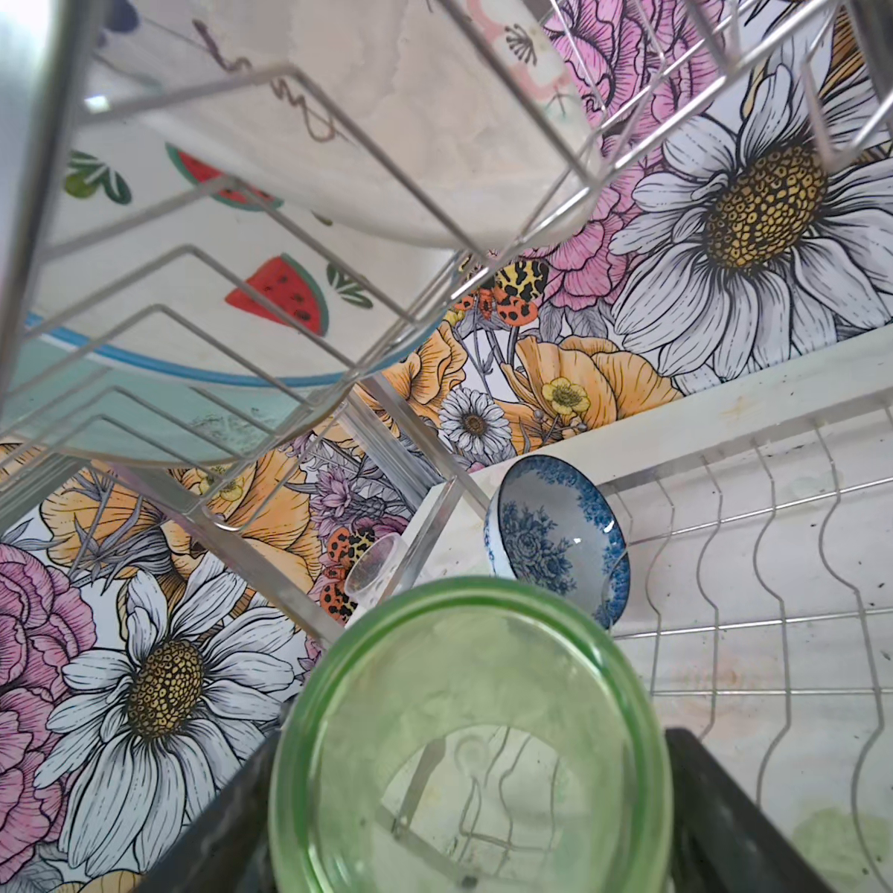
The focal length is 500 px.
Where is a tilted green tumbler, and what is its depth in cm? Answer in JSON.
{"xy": [469, 735], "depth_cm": 8.0}
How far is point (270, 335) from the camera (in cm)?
16.6
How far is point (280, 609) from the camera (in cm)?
28.4
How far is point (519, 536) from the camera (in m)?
0.373
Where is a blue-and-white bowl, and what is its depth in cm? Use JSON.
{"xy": [553, 533], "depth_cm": 38.7}
